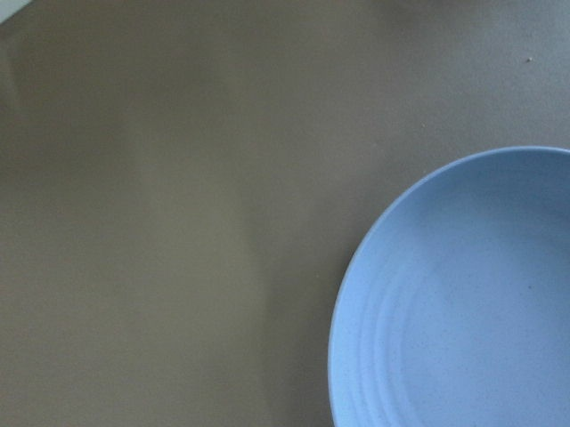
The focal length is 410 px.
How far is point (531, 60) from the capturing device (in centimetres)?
26.2

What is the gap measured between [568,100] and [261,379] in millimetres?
252

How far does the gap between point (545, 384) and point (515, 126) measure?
151 mm

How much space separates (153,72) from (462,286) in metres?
0.218

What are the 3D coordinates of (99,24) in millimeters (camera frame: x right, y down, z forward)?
(-111, -114, 246)

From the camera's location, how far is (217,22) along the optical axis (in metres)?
0.252

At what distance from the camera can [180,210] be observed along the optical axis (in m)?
0.232

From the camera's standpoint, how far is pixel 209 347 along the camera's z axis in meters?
0.222

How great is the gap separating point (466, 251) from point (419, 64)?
0.118 m

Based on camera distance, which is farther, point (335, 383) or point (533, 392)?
point (533, 392)

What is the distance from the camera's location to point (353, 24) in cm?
25.7

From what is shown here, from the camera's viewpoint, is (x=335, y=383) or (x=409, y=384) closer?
(x=335, y=383)

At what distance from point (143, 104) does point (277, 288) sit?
0.131m

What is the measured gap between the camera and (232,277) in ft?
0.750

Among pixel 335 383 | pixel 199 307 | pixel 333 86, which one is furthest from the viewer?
pixel 333 86

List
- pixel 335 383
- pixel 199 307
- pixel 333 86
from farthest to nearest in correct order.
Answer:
pixel 333 86 > pixel 199 307 > pixel 335 383

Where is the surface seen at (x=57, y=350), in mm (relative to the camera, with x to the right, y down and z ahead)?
(-119, 70, 216)

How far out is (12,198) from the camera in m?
0.227

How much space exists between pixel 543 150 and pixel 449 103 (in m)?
0.060

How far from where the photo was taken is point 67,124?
235mm

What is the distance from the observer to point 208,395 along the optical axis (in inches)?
8.59

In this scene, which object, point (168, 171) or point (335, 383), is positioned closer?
point (335, 383)

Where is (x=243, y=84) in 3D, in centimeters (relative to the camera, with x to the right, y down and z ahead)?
(-2.5, -7.9, 24.6)
